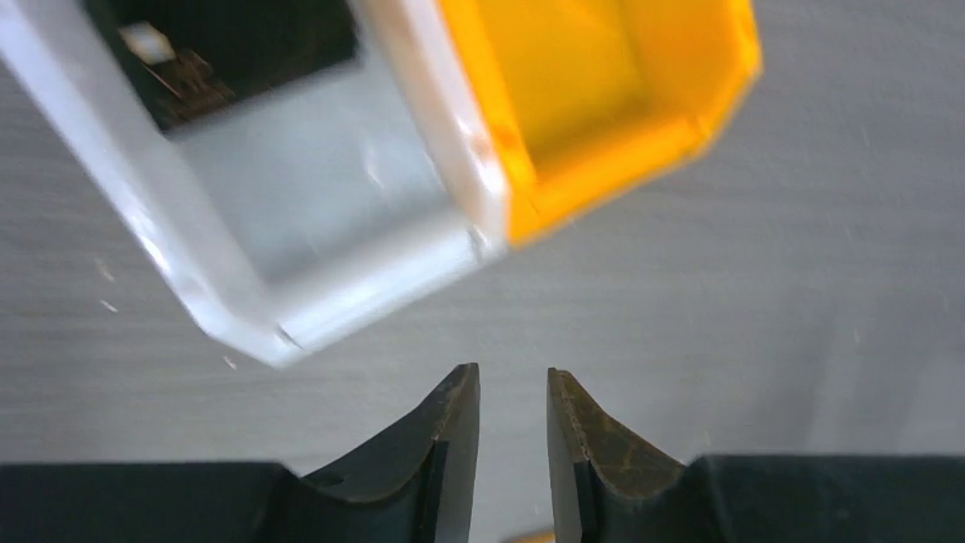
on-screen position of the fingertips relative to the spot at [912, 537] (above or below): above
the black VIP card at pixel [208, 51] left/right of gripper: left
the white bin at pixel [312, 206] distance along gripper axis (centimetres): 12.1
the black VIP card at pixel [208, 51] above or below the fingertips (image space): above
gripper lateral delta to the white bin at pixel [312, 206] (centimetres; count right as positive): -9.5
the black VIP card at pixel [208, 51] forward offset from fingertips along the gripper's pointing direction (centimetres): 13.0
